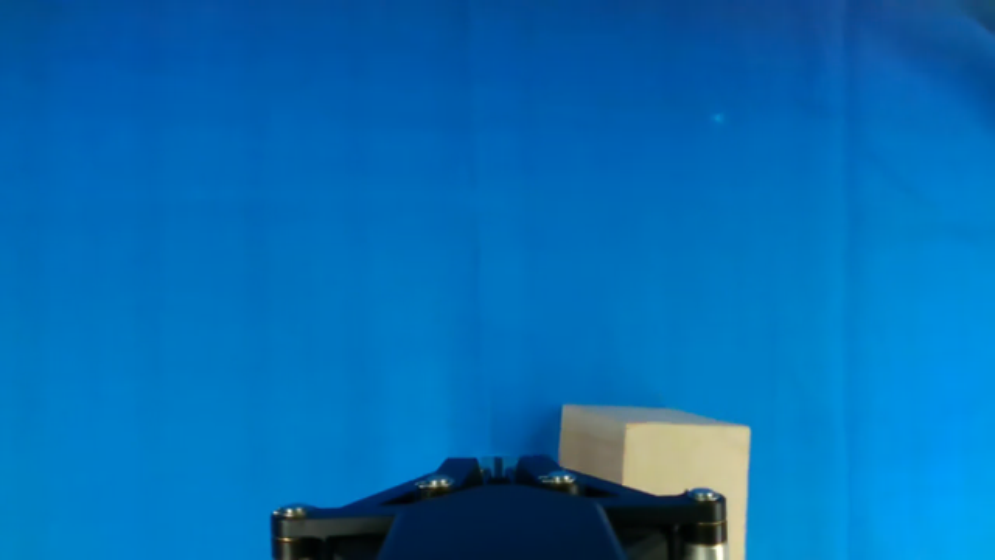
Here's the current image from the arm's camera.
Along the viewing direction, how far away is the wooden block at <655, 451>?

about 28.1 cm

